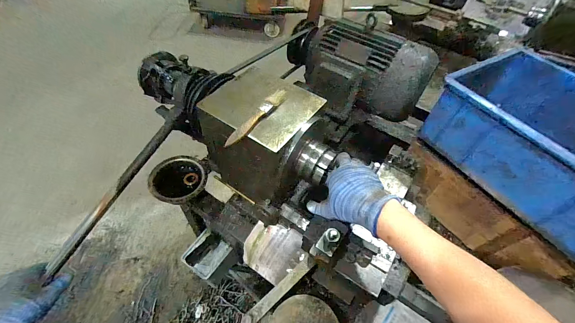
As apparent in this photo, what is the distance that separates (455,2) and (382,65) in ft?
7.486

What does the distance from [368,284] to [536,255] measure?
0.376 m

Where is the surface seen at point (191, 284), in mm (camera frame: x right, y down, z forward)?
(-440, 563, 1229)

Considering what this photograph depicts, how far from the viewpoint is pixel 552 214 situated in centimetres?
44.4

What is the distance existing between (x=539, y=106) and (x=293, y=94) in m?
0.584

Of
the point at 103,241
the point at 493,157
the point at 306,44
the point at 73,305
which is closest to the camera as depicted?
the point at 493,157

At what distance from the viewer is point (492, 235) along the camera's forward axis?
56.8cm

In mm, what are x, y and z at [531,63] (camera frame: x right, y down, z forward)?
(562, -226, 618)

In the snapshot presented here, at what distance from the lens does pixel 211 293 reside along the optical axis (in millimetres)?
1171

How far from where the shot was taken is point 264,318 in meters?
0.376

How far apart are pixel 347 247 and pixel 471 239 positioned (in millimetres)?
385

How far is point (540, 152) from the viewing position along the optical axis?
16.79 inches

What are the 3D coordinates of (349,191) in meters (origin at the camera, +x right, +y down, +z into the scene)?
(0.085, 0.041, 0.368)

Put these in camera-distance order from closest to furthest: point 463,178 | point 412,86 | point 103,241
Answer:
1. point 463,178
2. point 412,86
3. point 103,241

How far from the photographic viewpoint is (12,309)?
0.321 metres

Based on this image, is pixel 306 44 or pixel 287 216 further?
pixel 306 44

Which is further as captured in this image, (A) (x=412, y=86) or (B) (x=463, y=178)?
(A) (x=412, y=86)

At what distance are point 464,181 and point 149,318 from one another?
1258mm

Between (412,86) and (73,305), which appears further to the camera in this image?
(73,305)

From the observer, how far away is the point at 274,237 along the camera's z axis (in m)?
0.600

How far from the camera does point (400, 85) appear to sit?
627 mm

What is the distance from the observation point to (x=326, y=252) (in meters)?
0.370

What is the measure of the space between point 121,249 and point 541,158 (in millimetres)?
1536
